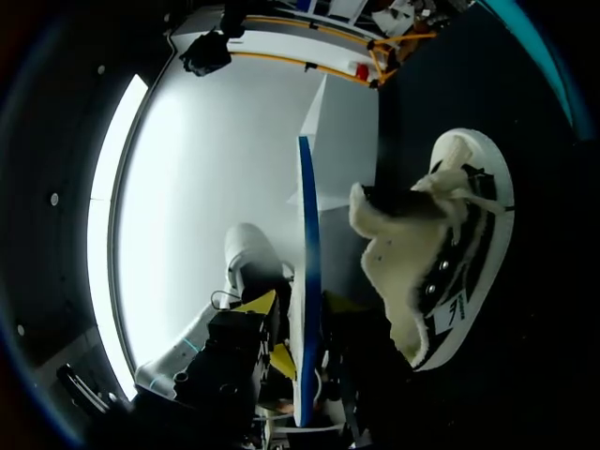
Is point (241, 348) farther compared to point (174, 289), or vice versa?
point (174, 289)

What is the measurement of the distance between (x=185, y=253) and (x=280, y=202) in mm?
935

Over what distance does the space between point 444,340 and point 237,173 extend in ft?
5.350

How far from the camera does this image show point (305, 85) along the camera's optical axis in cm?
160.7

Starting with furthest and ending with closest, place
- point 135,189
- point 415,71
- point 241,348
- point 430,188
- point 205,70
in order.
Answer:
point 135,189, point 205,70, point 415,71, point 430,188, point 241,348

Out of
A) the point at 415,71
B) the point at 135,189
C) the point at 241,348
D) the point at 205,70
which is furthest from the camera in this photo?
the point at 135,189

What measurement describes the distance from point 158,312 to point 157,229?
0.828m

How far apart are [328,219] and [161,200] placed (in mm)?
1564

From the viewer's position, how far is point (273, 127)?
1.563 meters

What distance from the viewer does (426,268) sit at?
0.107 m

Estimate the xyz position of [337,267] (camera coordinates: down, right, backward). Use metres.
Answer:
(0.117, 0.095, -0.503)

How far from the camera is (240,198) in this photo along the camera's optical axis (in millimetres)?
1532

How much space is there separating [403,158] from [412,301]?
26.5cm

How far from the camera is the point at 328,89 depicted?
0.368m

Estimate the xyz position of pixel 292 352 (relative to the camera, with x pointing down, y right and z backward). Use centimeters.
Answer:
(11.6, -0.9, -15.1)

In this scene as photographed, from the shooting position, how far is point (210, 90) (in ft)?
4.863

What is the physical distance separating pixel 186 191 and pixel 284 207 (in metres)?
0.866

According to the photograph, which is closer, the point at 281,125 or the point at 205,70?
the point at 205,70

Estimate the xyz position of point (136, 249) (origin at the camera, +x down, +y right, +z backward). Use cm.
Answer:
(26.1, -160.5, -141.6)

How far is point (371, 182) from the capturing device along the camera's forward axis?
385 millimetres

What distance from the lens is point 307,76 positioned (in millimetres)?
1613

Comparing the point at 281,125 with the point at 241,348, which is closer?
the point at 241,348

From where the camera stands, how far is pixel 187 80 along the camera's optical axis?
1452mm
